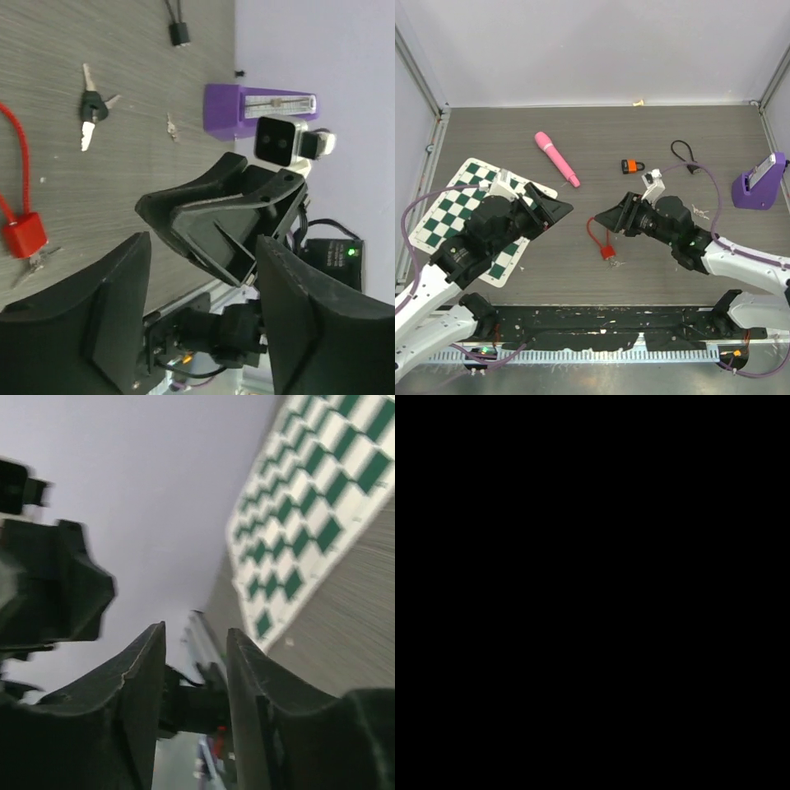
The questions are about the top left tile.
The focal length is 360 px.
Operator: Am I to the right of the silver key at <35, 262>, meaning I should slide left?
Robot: Yes
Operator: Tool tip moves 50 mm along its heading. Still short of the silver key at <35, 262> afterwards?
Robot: Yes
